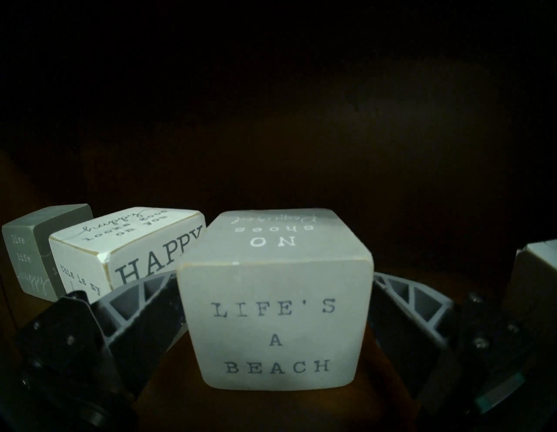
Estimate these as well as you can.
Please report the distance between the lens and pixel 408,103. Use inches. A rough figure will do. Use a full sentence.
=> Pixel 408,103 appears at a camera distance of 8 inches.
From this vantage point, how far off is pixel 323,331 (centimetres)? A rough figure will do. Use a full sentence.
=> The depth of pixel 323,331 is 8 centimetres.
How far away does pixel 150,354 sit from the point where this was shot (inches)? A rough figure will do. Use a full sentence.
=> Measured from the camera, pixel 150,354 is 3 inches away.
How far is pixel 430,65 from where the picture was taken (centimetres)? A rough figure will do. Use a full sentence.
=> From the lens, pixel 430,65 is about 18 centimetres away.
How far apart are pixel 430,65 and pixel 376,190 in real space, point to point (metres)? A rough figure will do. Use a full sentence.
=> Between pixel 430,65 and pixel 376,190, the distance is 0.15 metres.
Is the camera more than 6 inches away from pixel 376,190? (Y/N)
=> Y
